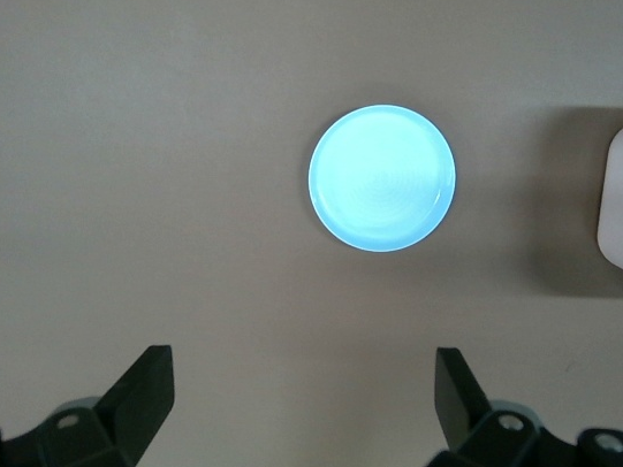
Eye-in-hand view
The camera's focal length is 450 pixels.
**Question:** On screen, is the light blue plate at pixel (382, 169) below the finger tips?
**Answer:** No

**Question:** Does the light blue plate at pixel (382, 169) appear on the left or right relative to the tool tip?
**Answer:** Right

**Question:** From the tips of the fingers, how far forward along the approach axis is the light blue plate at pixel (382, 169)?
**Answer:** Around 41.9 cm

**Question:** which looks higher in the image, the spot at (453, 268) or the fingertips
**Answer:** The spot at (453, 268)

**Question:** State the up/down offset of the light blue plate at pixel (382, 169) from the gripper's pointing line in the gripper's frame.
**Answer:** Up 7.0 cm

